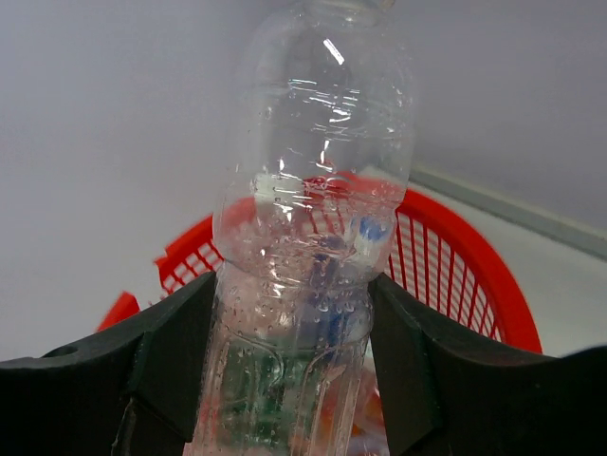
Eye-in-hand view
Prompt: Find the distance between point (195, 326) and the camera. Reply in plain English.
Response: The depth at point (195, 326) is 116 mm.

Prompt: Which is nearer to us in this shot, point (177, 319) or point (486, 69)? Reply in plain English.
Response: In the depth comparison of point (177, 319) and point (486, 69), the closer one is point (177, 319).

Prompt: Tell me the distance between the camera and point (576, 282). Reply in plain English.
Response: Point (576, 282) lies at roughly 376 mm from the camera.

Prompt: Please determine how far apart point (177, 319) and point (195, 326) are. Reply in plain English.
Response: The straight-line distance between point (177, 319) and point (195, 326) is 17 mm.

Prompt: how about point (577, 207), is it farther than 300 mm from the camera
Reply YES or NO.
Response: YES

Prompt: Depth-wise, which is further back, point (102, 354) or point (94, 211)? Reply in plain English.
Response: Between point (102, 354) and point (94, 211), the one lying at greater depth is point (94, 211).

